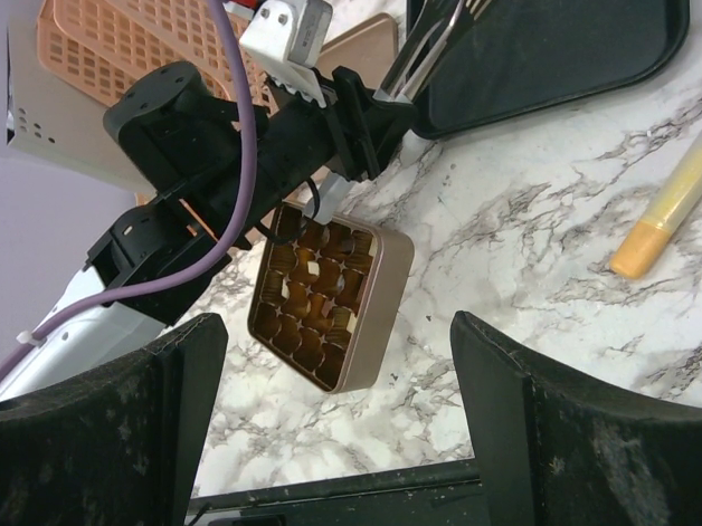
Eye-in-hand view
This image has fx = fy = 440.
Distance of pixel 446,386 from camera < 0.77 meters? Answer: Yep.
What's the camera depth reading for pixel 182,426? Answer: 0.112 meters.
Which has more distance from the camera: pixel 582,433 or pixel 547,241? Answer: Pixel 547,241.
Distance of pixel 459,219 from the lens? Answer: 0.437 meters.
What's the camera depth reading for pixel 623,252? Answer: 0.321 meters.
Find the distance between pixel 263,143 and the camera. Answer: 0.330 meters.
